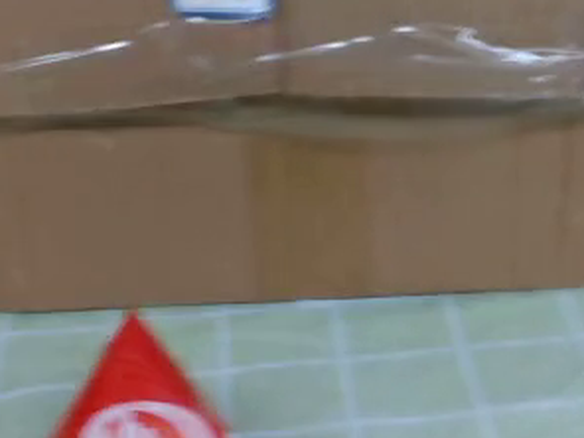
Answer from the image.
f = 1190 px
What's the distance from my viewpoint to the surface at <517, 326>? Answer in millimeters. 514
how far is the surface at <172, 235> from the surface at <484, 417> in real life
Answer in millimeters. 151
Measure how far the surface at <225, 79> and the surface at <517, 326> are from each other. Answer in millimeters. 165
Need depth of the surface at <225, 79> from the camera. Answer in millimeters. 464
